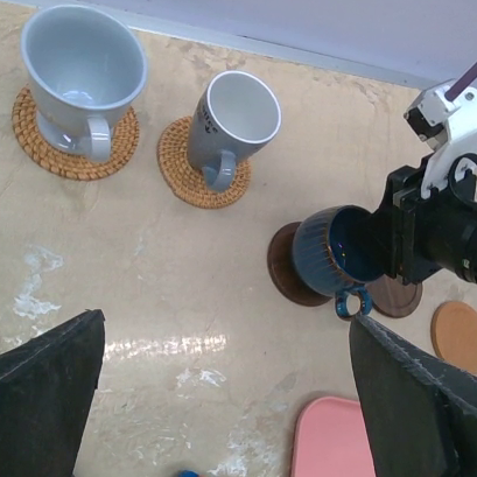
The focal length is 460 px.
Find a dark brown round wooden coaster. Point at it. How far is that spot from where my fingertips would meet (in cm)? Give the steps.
Where the fingertips would meet: at (225, 325), depth ≈ 14.8 cm
Dark brown round wooden coaster: at (283, 274), depth ≈ 45.5 cm
Forward = object depth - fingertip depth = 45.5 - 14.8 = 30.7 cm
Right of the fingertips ≈ 4.1 cm
Down from the fingertips ≈ 0.0 cm
Distance = √(forward² + right² + down²) = √(30.7² + 4.1² + 0.0²) = 31.0 cm
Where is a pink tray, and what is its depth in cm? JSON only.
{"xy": [332, 476], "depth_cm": 42.3}
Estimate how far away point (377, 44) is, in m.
0.610
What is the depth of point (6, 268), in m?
0.353
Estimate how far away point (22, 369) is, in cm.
9.4
